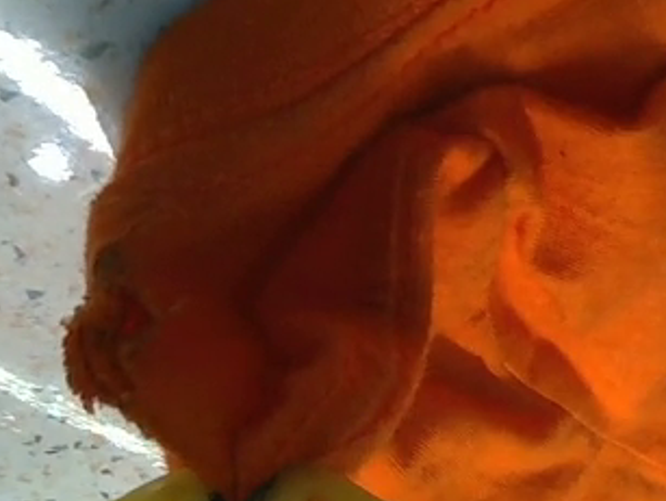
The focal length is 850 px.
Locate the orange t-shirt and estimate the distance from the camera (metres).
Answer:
(252, 378), 0.101 metres

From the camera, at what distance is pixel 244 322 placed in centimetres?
10.7

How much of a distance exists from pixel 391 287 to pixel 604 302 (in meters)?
0.054

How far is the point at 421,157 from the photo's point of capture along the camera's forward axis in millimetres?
110

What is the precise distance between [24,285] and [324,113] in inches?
2.22

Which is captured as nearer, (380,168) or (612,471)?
(380,168)

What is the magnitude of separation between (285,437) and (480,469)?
8.6 centimetres

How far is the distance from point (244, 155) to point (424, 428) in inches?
2.91

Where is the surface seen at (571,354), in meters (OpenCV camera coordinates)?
(0.043, 0.019, 0.160)

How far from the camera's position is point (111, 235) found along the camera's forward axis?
0.342 ft

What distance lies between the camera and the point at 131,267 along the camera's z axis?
4.07 inches

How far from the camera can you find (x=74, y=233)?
122 mm

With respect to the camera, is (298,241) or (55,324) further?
(55,324)

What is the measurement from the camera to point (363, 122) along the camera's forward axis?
0.109m

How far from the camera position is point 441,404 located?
0.513 ft

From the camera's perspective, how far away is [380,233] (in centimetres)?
10.9

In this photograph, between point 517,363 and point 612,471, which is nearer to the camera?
point 517,363

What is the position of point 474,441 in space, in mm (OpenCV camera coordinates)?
(26, 35, 163)
